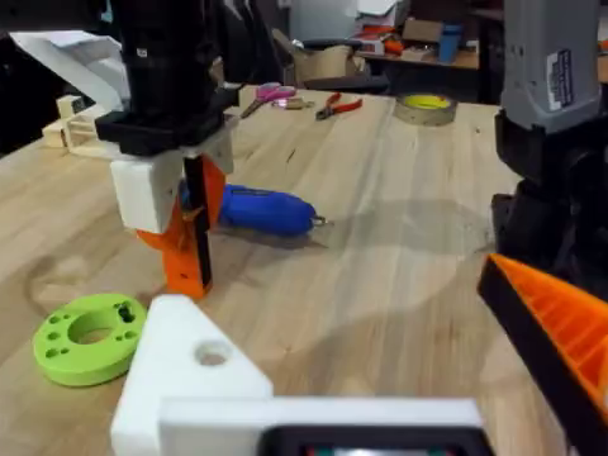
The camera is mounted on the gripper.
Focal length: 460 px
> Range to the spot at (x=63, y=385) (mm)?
332
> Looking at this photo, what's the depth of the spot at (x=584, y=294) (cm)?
18.5
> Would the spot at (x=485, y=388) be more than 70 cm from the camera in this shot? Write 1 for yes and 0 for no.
0
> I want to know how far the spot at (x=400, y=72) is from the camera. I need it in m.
2.073
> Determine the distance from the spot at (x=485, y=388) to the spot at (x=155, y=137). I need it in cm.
29.5
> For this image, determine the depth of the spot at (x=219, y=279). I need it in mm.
446
